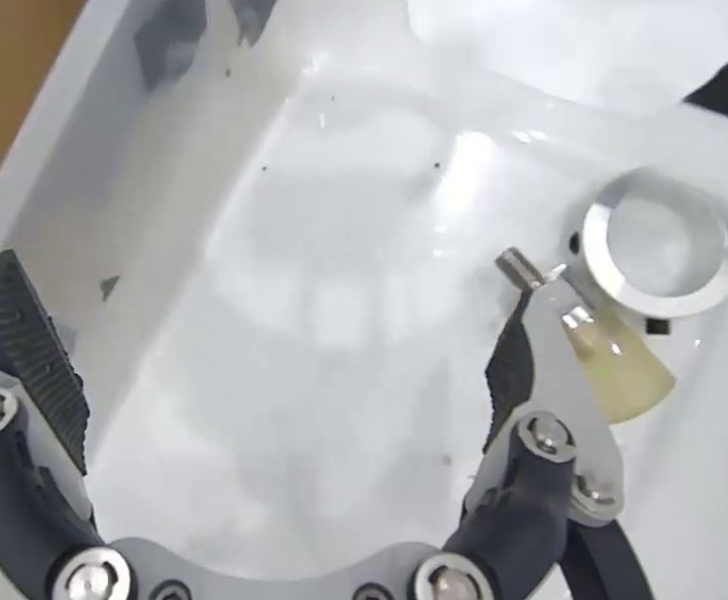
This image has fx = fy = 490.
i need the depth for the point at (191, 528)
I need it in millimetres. 177 millimetres
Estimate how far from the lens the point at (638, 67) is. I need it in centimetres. 19.0 centimetres
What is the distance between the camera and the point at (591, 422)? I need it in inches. 3.9 inches
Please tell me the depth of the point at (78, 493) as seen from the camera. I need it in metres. 0.075 metres
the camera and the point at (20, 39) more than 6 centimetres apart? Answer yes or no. Yes
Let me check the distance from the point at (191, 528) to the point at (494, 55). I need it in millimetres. 213 millimetres
